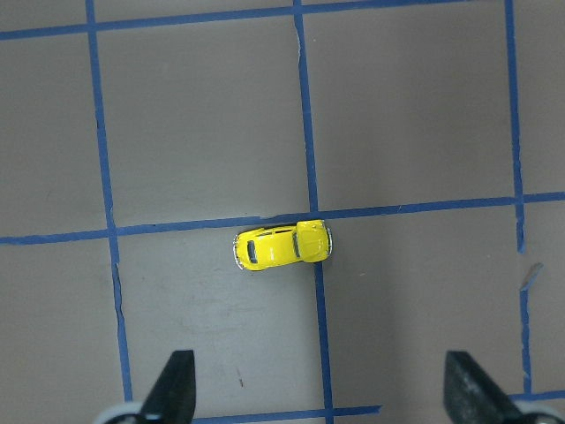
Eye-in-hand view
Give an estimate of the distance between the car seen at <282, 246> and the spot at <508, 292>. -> 0.277 m.
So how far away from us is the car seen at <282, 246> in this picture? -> 0.444 m.
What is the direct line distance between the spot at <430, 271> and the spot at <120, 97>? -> 0.417 m.
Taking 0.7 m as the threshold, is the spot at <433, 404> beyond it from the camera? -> No.
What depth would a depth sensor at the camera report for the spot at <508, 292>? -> 0.485 m.
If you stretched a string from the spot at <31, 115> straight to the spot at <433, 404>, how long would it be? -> 0.589 m.
